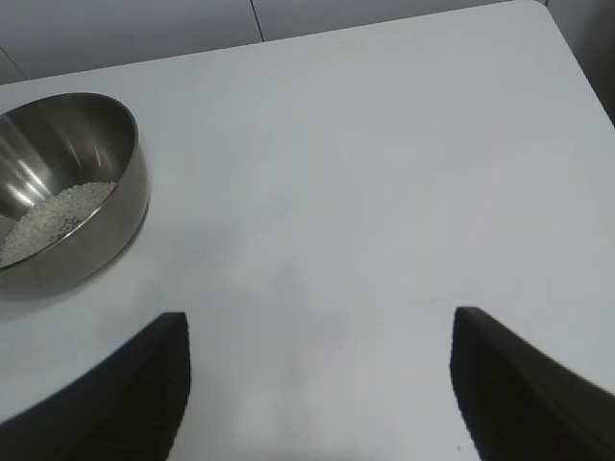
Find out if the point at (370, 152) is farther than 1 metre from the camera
No

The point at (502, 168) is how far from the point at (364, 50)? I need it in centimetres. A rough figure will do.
It's about 23 centimetres.

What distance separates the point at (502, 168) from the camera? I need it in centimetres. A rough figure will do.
It's about 42 centimetres away.

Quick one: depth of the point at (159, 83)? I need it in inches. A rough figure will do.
23 inches or so.

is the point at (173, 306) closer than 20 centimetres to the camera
No

